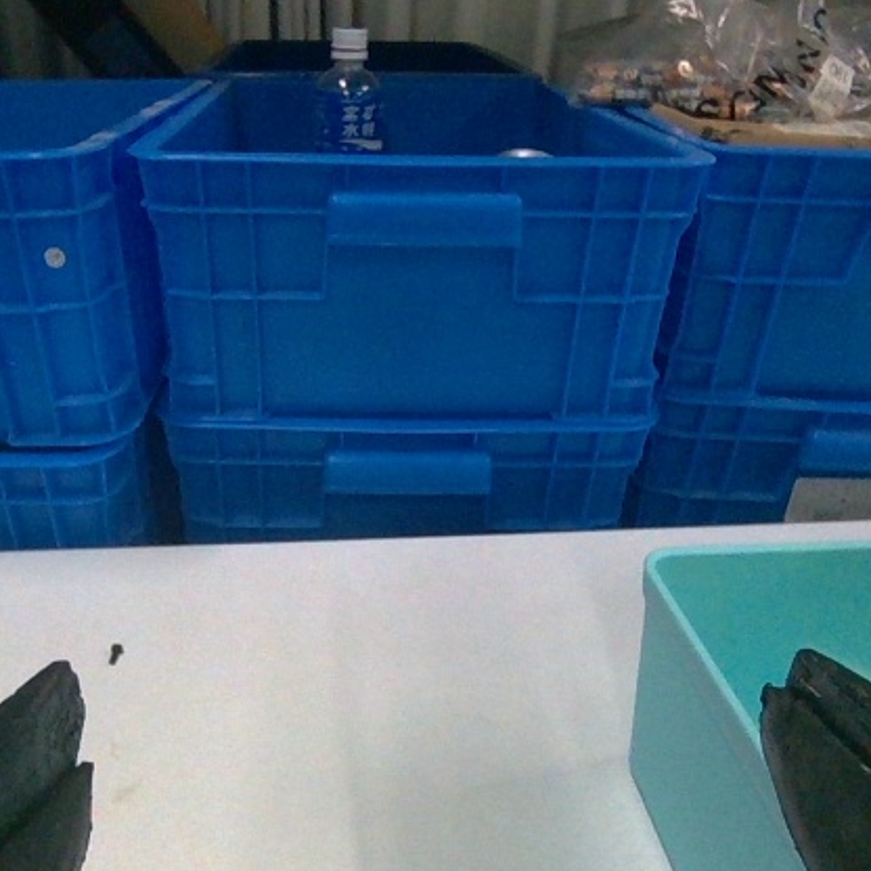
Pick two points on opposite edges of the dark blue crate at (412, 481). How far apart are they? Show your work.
Real size ≈ 29.0 cm
Opposite edges: (180, 478), (624, 484)
Apparent size = √((624 − 180)² + (484 − 478)²) = 444 px
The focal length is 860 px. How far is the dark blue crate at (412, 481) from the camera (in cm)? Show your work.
Distance from the camera = focal length × real size / apparent size = 860 × 29.0 / 444 = 56.2 cm
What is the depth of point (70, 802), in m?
0.10
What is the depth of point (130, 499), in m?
0.53
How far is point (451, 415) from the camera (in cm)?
53.2
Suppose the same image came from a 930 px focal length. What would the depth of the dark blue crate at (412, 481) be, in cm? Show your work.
Distance from the camera = focal length × real size / apparent size = 930 × 29.0 / 444 = 60.7 cm
